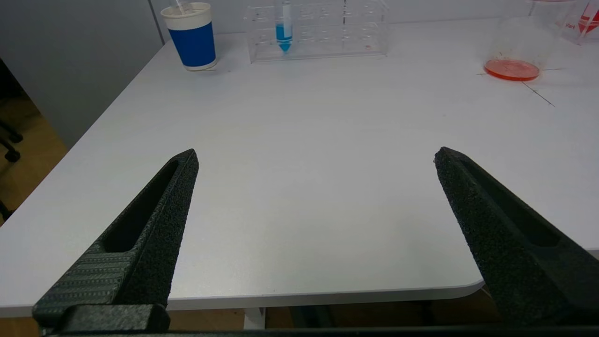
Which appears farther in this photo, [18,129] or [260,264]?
[18,129]

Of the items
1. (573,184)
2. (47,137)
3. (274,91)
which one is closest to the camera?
(573,184)

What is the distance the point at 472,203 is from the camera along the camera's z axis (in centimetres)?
9.6

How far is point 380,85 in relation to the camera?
436mm

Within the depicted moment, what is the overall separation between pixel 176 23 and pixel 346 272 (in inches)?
17.49

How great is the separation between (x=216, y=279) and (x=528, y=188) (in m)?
0.285

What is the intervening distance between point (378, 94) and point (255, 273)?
29.8 centimetres

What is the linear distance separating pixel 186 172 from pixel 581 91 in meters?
0.505

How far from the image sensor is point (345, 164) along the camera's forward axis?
0.317m

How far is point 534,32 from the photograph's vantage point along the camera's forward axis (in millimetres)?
400

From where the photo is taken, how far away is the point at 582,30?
1.666 ft

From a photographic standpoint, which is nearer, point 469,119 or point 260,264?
point 260,264

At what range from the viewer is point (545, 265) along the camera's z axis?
68 mm

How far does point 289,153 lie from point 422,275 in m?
0.179

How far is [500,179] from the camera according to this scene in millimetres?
286

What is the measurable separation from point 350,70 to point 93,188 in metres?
0.387

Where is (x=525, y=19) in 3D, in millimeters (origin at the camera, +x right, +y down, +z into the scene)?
(304, -194, 397)

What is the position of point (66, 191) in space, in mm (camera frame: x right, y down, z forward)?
(-241, 26, 313)

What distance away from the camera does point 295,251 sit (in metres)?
0.242

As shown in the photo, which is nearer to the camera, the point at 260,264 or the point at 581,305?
the point at 581,305

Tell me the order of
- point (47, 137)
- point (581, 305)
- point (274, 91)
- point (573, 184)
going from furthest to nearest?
point (47, 137), point (274, 91), point (573, 184), point (581, 305)

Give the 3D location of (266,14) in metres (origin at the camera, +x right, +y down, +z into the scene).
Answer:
(-0.054, -0.277, 0.549)

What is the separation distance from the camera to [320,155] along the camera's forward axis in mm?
329
